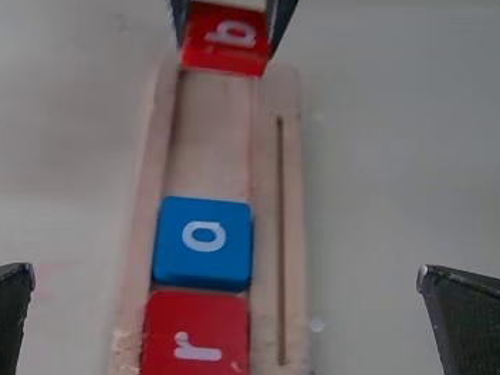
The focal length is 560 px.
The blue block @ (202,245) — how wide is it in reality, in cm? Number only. 3.1
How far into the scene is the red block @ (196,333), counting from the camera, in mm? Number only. 169
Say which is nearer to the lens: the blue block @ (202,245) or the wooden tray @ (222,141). blue block
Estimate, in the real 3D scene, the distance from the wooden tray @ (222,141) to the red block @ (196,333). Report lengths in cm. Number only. 8.5
